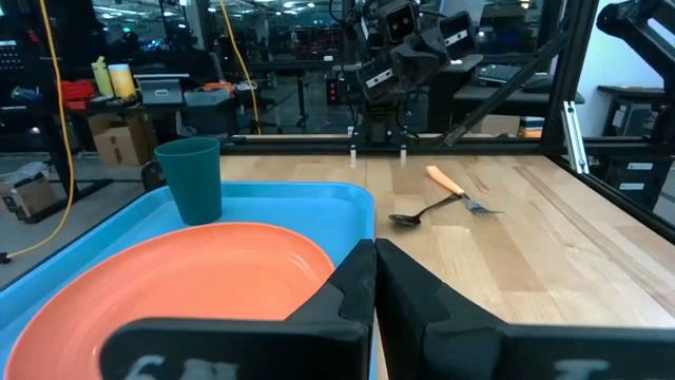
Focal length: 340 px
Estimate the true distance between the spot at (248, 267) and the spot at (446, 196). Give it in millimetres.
338 millimetres
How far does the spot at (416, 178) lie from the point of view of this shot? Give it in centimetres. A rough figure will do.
64 centimetres
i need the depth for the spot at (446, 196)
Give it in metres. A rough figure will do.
0.56 metres
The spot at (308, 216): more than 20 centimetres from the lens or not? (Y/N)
Y
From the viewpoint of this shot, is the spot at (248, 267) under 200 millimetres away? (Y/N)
N
